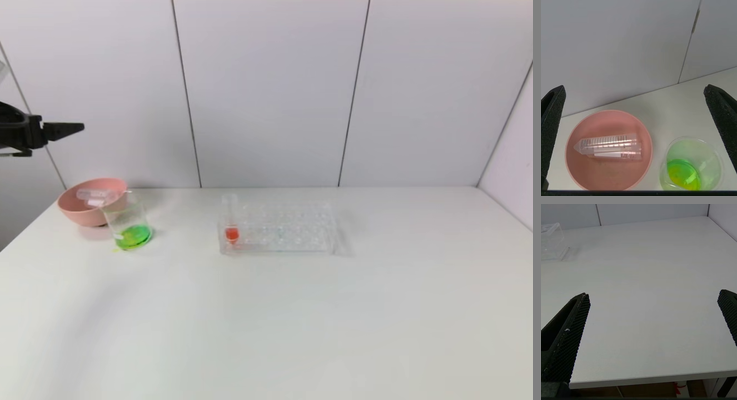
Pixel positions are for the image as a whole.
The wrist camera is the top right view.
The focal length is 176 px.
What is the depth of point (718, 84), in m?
0.454
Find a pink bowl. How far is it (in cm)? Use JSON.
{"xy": [608, 177], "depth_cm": 32.9}
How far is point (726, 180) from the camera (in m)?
0.323
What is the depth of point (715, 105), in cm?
10.5
